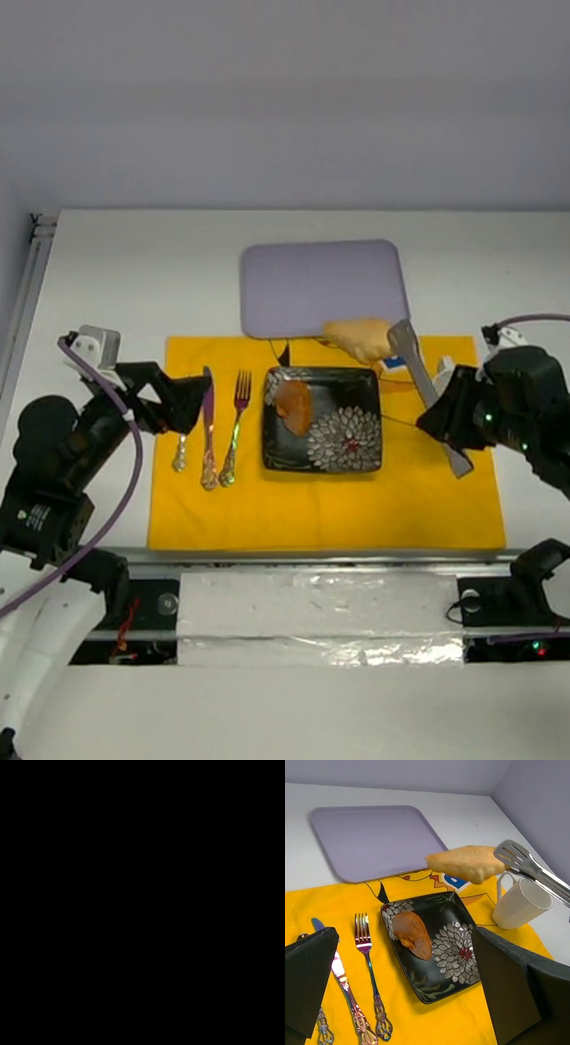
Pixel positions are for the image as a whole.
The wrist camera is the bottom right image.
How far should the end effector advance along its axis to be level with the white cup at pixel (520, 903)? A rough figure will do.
~0.22 m.

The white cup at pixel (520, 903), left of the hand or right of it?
Right.

